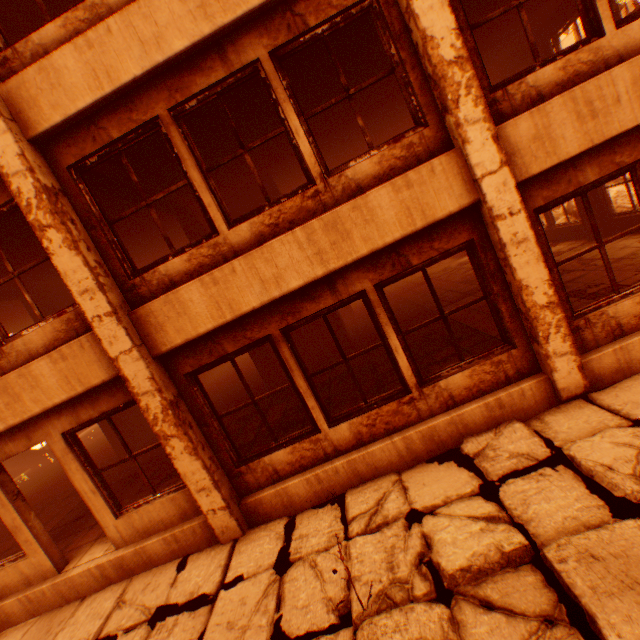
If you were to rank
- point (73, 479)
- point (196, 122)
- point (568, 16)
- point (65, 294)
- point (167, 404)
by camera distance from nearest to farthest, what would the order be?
point (167, 404), point (73, 479), point (196, 122), point (568, 16), point (65, 294)

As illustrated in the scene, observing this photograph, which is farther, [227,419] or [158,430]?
[227,419]

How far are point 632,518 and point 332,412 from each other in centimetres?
414

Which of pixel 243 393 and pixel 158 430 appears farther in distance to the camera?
pixel 243 393

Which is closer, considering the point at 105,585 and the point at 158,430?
the point at 158,430

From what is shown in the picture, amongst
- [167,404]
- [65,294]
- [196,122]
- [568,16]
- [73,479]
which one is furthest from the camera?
[65,294]

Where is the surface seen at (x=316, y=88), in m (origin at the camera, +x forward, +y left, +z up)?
(6.21, 0.07, 4.49)

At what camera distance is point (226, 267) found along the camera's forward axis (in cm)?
405

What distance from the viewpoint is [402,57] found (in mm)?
3721

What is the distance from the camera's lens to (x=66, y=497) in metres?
8.60

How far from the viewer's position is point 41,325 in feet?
14.6

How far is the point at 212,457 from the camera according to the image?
4.55 metres

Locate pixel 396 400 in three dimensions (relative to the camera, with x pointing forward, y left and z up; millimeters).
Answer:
(4414, -1055, -1110)

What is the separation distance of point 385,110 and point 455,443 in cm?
877

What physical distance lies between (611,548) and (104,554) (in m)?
6.41

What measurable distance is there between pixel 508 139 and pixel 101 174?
230 inches

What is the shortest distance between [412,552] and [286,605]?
54.5 inches

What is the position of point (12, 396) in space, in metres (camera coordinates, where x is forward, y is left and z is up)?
(4.44, 4.26, -1.06)

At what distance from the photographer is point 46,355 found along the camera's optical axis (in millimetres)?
4328

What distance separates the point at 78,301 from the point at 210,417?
89.0 inches

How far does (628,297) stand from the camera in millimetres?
4113

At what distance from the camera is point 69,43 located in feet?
12.1

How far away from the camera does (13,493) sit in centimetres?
493
